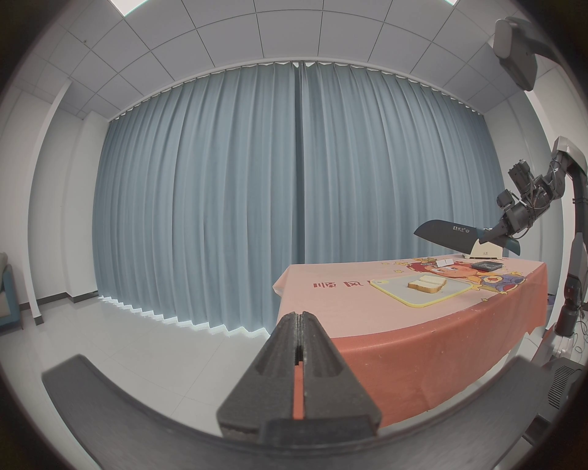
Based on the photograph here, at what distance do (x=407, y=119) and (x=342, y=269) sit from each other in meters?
1.809

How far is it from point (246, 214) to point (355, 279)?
1028mm

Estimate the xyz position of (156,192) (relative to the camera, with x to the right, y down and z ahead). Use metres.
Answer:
(-1.414, -0.432, 1.283)

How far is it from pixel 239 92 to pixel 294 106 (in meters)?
0.638

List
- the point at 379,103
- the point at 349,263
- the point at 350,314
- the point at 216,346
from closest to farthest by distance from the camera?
the point at 350,314 < the point at 349,263 < the point at 216,346 < the point at 379,103

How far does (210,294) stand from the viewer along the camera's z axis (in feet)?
4.290

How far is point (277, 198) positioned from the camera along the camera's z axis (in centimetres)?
125.9

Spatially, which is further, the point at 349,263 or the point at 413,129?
the point at 413,129

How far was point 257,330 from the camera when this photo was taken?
52.35 inches

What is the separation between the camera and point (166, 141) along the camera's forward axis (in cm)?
128.9

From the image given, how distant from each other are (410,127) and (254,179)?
1.683m

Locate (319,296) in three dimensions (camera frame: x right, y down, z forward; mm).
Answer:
(59, 151, 368)

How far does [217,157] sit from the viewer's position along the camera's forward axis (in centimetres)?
128.9

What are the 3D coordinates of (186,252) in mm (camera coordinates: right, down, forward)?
(-1002, 174, 1294)

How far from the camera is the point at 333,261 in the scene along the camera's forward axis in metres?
1.241

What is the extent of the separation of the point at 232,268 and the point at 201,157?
3.542 ft

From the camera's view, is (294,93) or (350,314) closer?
(350,314)

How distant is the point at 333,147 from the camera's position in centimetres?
124.7

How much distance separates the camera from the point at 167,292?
1.303 meters

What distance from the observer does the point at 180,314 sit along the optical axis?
129.6 centimetres

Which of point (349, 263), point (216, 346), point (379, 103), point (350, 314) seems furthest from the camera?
point (379, 103)

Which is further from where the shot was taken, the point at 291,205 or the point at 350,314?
the point at 291,205

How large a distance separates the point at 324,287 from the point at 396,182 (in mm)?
1312
